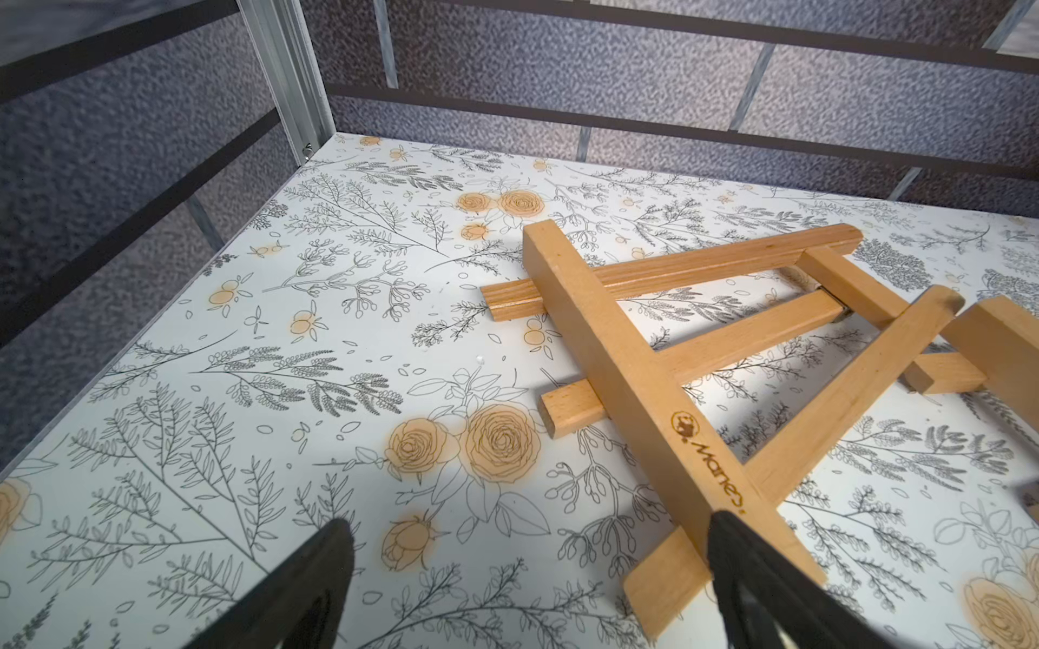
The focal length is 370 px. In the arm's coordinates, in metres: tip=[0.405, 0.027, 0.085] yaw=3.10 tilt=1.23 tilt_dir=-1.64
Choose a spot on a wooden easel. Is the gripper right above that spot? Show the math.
Wooden easel: at (629, 390)
Spot straight below the gripper: (512, 585)
Offset right in the image ≈ 0.047 m
Offset up in the image ≈ 0.060 m
Image right, in the arm's axes = (cos(yaw), sin(yaw)) = (cos(3.10), sin(3.10)) = (-0.999, 0.042)
Image up, in the arm's axes = (-sin(yaw), cos(yaw)) = (-0.042, -0.999)
Move = offset right × image right + offset up × image up = 0.047 × (-0.999, 0.042) + 0.060 × (-0.042, -0.999) = (-0.049, -0.058) m
Target = tip + move = (0.405, 0.027) + (-0.049, -0.058) = (0.356, -0.031) m
Distance to move = √((-0.049)² + (-0.058)²) = 0.076 m
Lined up (within 0.02 m)? 0.076 ≥ 0.02, so no
